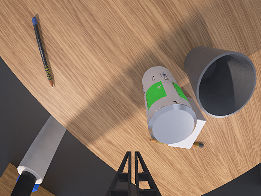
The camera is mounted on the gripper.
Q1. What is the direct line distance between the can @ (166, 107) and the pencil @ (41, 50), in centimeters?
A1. 23 centimetres

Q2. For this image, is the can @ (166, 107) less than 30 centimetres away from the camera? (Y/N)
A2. Y

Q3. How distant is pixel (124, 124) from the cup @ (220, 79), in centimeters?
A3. 20 centimetres

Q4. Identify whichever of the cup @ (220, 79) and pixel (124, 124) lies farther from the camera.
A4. pixel (124, 124)

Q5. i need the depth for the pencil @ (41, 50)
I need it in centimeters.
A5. 25 centimetres

